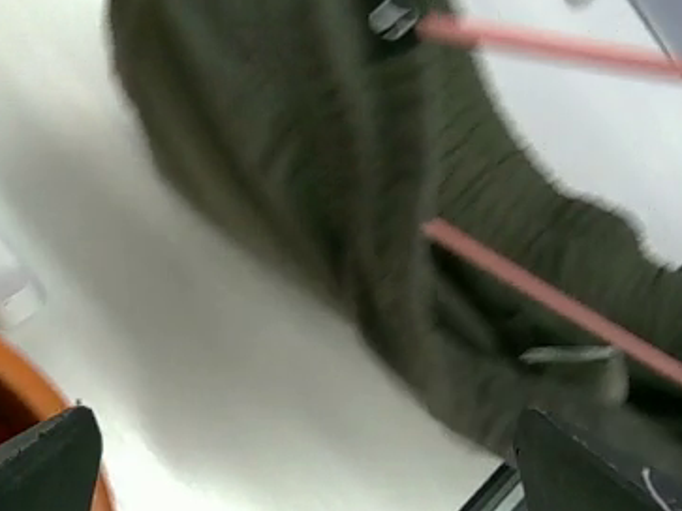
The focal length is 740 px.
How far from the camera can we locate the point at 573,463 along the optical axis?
0.384 ft

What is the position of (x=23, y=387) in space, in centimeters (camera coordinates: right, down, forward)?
(-8.8, 3.7, 19.7)

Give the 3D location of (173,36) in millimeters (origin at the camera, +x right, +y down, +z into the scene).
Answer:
(-48, -63, 218)

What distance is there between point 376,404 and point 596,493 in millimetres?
325

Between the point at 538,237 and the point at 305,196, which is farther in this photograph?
the point at 538,237

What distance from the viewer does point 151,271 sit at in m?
0.393

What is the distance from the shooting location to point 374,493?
0.409 metres

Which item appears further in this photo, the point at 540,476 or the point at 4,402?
the point at 4,402

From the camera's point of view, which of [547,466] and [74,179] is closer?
[547,466]

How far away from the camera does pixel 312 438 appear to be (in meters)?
0.403

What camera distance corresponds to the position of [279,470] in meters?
0.389

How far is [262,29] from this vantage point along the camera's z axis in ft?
0.685

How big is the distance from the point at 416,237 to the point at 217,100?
0.235 feet

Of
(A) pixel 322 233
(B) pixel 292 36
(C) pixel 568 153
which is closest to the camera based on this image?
(B) pixel 292 36

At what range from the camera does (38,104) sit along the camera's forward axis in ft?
1.297

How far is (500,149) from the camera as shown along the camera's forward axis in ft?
0.909

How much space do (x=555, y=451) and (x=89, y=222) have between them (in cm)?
31.5

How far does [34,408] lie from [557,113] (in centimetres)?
47.2

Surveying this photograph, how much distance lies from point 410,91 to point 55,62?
0.919ft

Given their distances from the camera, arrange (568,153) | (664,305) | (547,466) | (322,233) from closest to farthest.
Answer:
(547,466), (322,233), (664,305), (568,153)

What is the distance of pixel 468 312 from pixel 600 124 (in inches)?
14.92

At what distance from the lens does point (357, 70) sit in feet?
0.653

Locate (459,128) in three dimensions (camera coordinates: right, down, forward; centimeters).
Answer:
(4.2, -4.4, 26.8)
